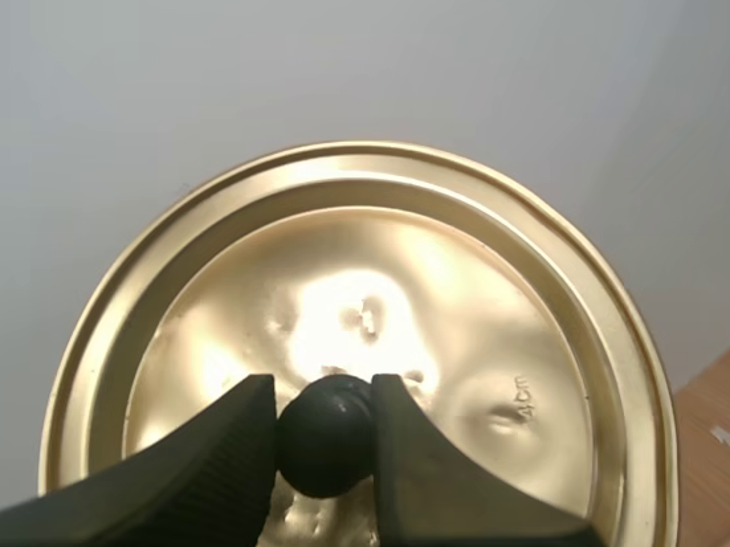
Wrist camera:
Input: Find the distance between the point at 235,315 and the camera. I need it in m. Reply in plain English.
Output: Somewhere near 0.146 m.
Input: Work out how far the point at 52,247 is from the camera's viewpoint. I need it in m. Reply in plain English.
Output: Maybe 0.377 m.
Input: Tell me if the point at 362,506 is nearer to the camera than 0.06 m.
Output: No
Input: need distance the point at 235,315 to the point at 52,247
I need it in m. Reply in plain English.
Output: It's about 0.301 m.
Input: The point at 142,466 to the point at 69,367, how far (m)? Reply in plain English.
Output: I'd say 0.082 m.
